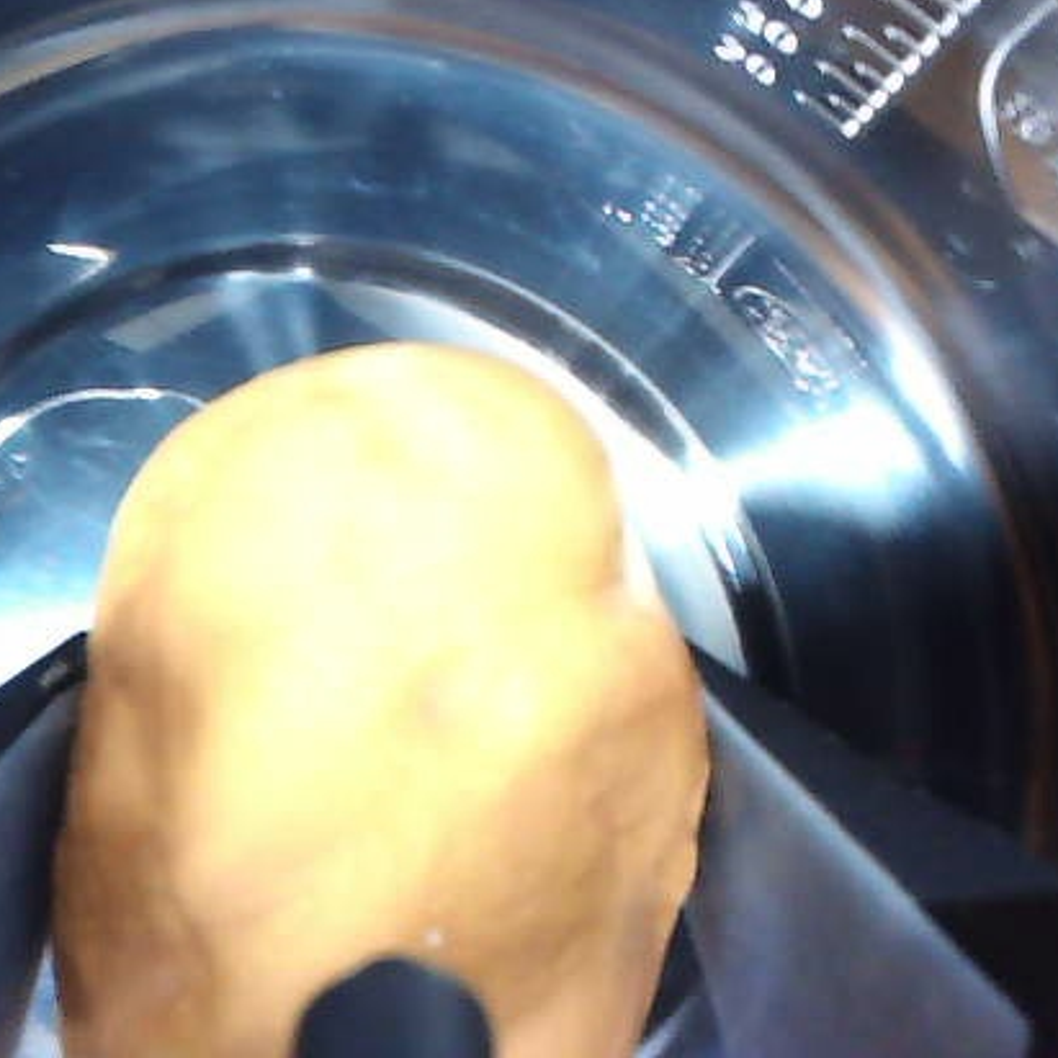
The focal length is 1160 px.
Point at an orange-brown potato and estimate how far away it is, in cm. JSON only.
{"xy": [369, 595], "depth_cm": 9.0}
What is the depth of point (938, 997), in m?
0.08
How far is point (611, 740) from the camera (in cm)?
9.2
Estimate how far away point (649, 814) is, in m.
0.10
